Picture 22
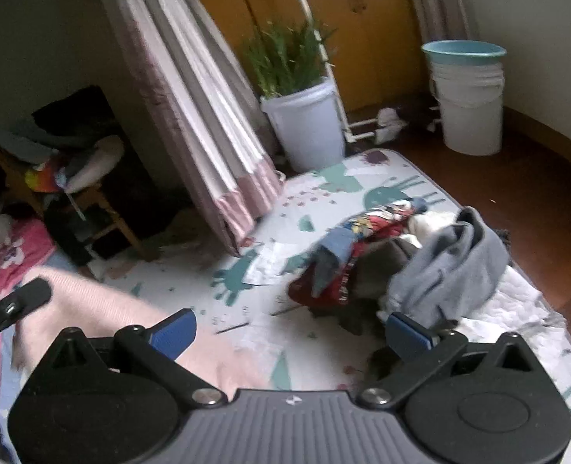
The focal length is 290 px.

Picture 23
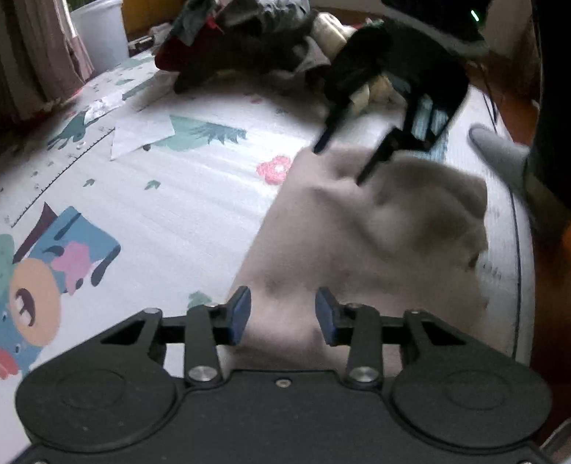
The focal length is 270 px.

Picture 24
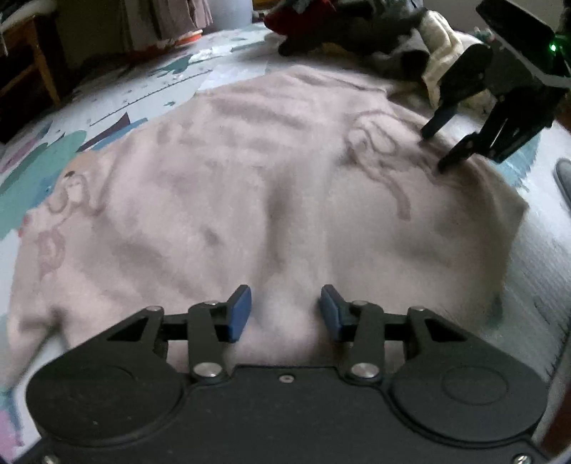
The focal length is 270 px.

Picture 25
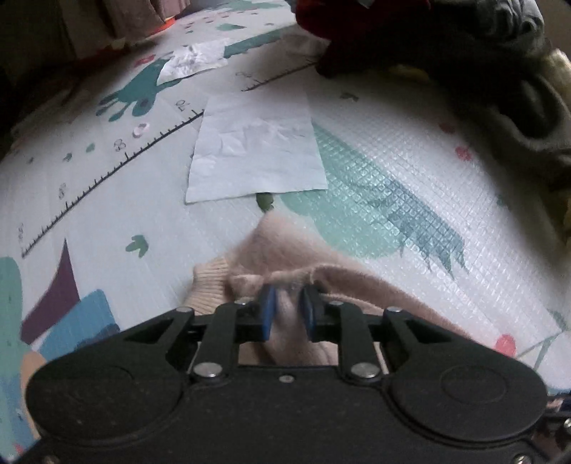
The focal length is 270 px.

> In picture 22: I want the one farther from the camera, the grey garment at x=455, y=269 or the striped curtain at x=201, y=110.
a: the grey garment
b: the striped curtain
b
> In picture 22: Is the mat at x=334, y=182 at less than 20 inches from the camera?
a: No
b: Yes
a
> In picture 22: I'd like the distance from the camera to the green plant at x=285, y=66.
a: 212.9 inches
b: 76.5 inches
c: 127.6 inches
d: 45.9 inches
d
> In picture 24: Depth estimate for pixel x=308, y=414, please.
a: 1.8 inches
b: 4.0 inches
a
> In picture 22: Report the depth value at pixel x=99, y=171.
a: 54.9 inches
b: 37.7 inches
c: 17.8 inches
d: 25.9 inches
b
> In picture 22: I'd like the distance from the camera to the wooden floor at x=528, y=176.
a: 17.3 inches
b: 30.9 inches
b
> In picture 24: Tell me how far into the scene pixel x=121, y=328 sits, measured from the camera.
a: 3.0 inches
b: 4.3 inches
a
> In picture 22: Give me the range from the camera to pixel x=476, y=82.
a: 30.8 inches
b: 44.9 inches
a
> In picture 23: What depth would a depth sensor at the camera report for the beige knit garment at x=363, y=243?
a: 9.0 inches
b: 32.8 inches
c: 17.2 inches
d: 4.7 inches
a
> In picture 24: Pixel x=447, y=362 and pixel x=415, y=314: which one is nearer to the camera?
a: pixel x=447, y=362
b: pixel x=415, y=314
a
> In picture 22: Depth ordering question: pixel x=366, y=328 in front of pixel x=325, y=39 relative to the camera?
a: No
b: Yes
b
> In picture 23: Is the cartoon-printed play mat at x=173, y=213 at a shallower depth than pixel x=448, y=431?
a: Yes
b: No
b
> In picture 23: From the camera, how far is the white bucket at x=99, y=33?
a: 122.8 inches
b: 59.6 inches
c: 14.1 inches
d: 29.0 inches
d
